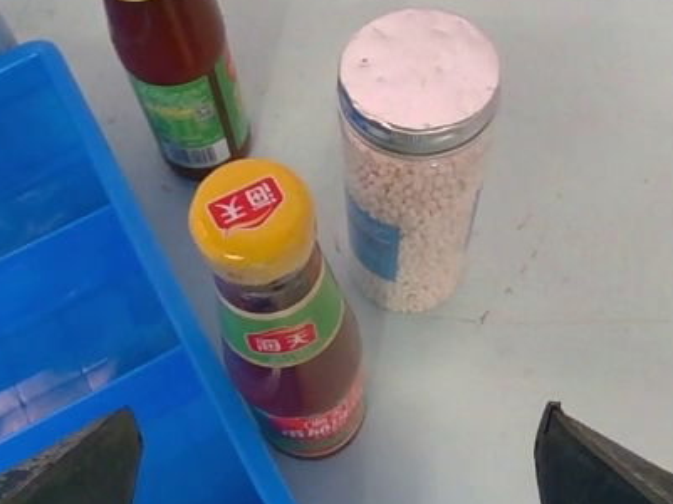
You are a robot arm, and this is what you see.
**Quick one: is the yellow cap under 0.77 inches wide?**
no

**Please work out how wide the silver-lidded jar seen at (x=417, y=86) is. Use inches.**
2.0 inches

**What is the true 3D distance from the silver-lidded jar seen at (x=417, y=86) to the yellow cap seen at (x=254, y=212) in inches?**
3.8 inches

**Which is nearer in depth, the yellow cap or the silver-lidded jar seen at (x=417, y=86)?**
the yellow cap

